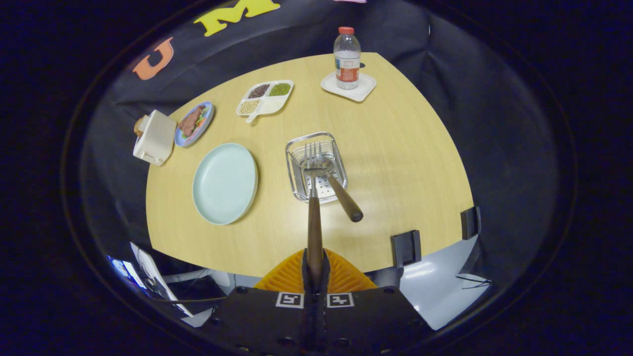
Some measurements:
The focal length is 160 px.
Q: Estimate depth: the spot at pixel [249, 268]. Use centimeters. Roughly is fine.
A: 27 centimeters
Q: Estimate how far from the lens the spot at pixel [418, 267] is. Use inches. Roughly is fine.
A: 19 inches
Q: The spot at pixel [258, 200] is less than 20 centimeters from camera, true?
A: no
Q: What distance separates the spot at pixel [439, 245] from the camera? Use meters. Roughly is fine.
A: 0.23 meters
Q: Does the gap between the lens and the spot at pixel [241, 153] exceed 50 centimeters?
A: no
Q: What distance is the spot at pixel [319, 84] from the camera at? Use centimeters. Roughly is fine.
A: 38 centimeters
